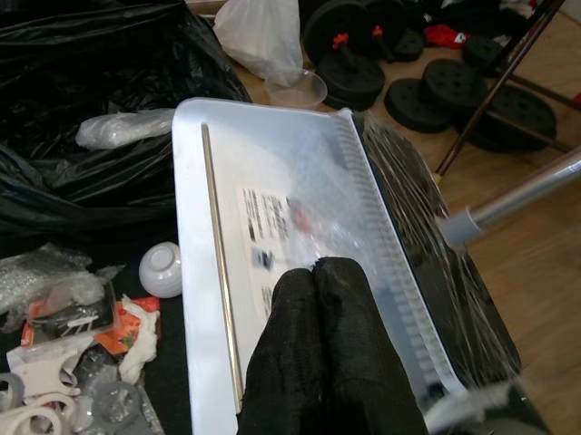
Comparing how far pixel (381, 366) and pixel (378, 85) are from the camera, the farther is pixel (378, 85).
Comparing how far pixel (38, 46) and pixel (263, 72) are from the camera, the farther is pixel (263, 72).
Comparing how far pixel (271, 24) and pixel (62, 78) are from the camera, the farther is pixel (271, 24).
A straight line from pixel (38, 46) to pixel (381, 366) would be 73.5cm long.
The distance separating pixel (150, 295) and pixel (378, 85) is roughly 81.1cm.
